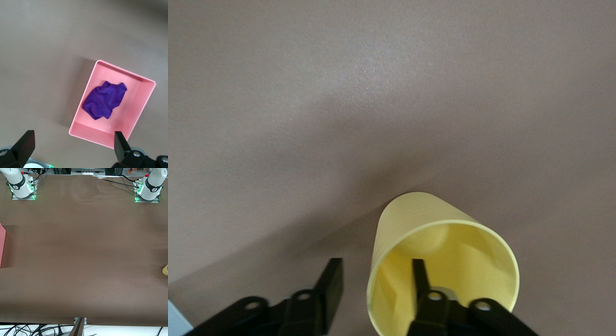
Which of pixel 194,185 or the cup at 413,223 is the shorter distance from the camera? Answer in a sentence.
=> The cup at 413,223 is in front.
So how far away from us is pixel 493,107 in this picture? A rough figure will do. Answer in a sentence.
=> That's 203 millimeters.
How much more remote from the camera is pixel 569,150 than pixel 225,68? A rough figure will do. Answer in a sentence.
=> I'd say 40 millimeters.
What's the depth of pixel 245,159 in this frame? A rough figure will do. Answer in a sentence.
=> It's roughly 191 millimeters from the lens.
What distance is pixel 250,152 from the camera at? A rough figure will do. Tell me briefly.
=> Close to 191 millimeters.
I'd like to know the distance between the cup at 413,223 and pixel 225,68. A rough figure will do. Tell me briefly.
=> Roughly 159 millimeters in a straight line.
Can you estimate how far pixel 569,150 is from pixel 245,159? A rough figure will do. Tell me briefly.
=> Just about 249 millimeters.
